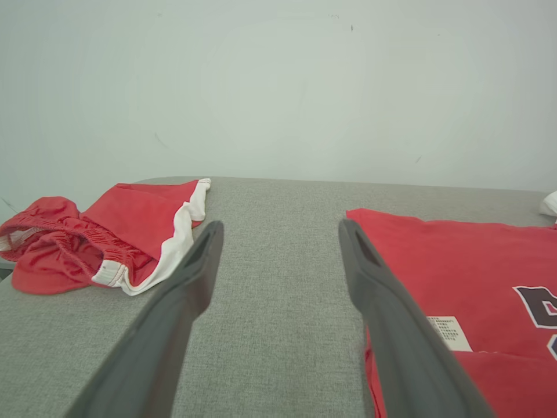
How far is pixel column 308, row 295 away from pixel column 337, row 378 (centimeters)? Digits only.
7.1
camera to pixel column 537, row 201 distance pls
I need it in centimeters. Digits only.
42.3
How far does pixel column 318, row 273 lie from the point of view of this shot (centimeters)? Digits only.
26.6
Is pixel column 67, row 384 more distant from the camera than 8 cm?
Yes
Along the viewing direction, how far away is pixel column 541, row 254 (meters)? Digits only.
0.292
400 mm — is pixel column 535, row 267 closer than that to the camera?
Yes
